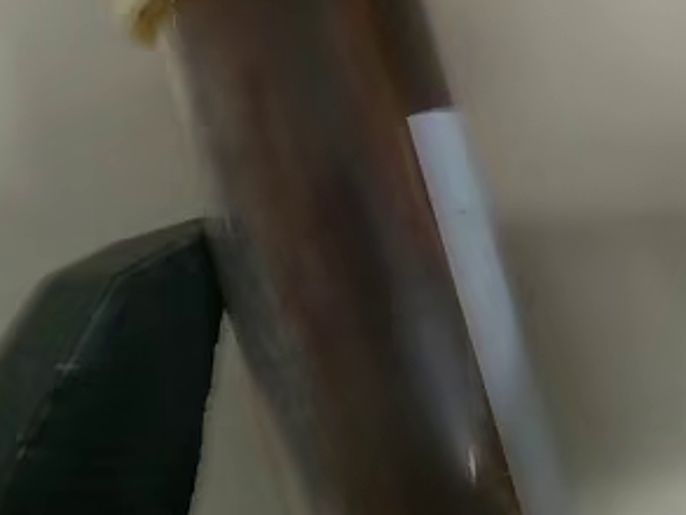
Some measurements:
Tell me the distance from the viewpoint to the spot at (527,78).
11 cm

What's the range from the camera to the spot at (584,300)?
10 cm

Is the spot at (607,471) more remote from the camera than the spot at (436,462)?
Yep

Can you estimate how far the spot at (321,417) is from the spot at (527,78)?
5 cm

Tell me how far it is between the spot at (607,471) and the spot at (464,335).
3 cm

